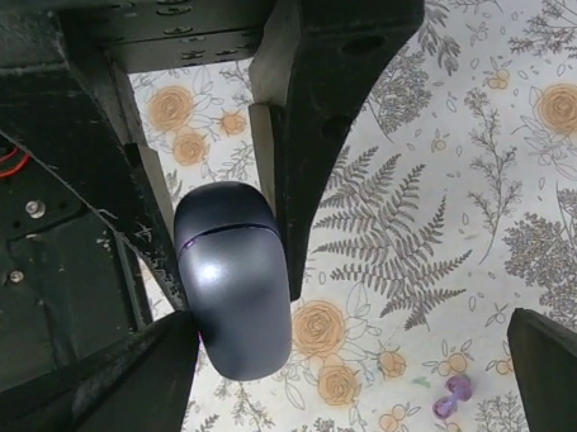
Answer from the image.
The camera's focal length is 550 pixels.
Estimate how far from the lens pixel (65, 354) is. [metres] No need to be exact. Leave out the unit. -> 0.42
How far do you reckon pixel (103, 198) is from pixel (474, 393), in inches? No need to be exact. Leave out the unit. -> 11
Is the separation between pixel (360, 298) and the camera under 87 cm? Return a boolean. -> True
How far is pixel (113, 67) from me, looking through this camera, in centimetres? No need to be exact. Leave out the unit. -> 14
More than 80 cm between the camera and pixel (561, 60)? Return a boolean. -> False
